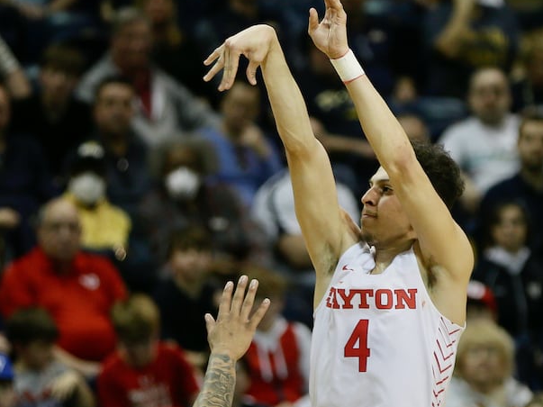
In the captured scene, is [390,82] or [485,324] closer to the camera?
[485,324]

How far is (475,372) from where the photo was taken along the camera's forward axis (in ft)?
69.5

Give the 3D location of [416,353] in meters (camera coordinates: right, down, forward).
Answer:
(0.49, 0.50, 12.60)

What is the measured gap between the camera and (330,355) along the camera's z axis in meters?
12.7

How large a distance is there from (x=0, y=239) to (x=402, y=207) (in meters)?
10.8

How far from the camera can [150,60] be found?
1043 inches

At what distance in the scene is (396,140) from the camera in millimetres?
12198

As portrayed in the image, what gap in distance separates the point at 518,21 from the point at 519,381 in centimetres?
747

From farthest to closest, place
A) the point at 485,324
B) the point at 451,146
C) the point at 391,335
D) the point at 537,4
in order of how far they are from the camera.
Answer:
1. the point at 537,4
2. the point at 451,146
3. the point at 485,324
4. the point at 391,335

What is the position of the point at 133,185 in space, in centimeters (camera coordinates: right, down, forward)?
(-91, -12, 2487)

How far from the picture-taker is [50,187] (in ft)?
80.1

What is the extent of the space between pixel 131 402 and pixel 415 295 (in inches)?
326

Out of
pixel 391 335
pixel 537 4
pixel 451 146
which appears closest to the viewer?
pixel 391 335

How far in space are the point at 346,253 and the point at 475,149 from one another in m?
13.4

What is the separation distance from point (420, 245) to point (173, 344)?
9185mm

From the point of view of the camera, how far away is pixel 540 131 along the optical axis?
25.3 m

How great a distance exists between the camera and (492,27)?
28647 millimetres

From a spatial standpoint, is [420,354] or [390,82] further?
[390,82]

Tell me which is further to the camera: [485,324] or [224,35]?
[224,35]

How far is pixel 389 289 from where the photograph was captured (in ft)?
41.6

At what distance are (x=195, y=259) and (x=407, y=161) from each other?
10.4 metres

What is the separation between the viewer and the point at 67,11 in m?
27.7

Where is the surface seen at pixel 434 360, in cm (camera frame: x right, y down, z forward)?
(55, 53, 1267)
